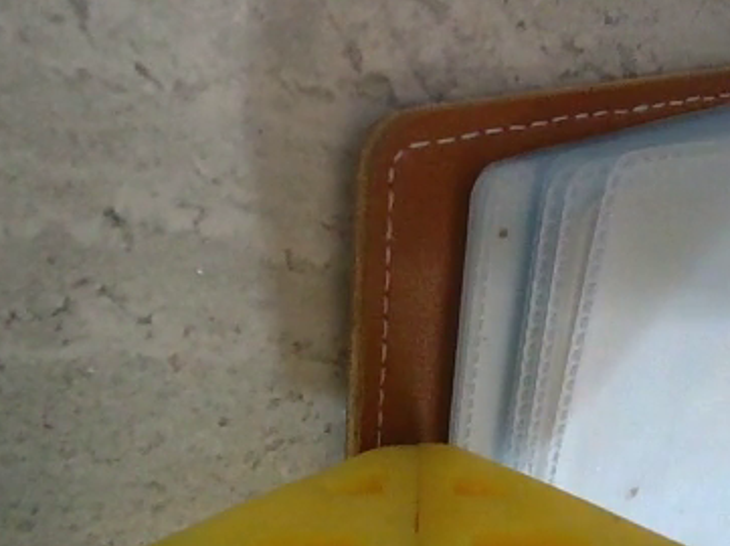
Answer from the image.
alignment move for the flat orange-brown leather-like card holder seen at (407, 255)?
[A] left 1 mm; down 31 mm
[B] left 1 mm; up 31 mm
[B] left 1 mm; up 31 mm

